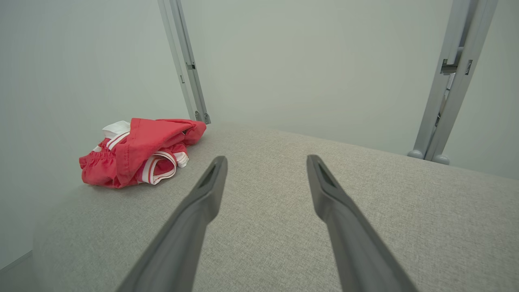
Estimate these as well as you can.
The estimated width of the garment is 21.7cm.
